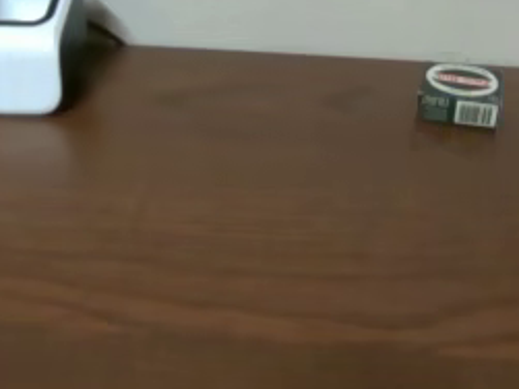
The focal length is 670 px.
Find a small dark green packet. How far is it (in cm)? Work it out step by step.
Location: (460, 96)
Endpoints: (418, 89), (500, 99)
Size in pixels = √((500 - 418)² + (99 - 89)²) = 83 px
True size ≈ 6.2 cm
Depth = focal length · true size / size in pixels = 670 · 6.2 / 83 = 50.0 cm
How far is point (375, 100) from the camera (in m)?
0.547
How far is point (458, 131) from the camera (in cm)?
50.8
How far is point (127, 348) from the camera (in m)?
0.314
